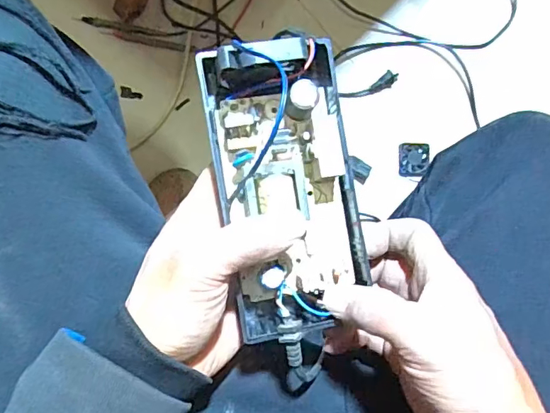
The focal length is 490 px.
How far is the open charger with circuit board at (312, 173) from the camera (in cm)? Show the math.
Opposite edges: (228, 45), (277, 339)
Actual size ≈ 17.8 cm
Apparent size = √((277 − 228)² + (339 − 45)²) = 298 px
Distance = focal length × actual size / apparent size = 490 × 17.8 / 298 = 29.3 cm
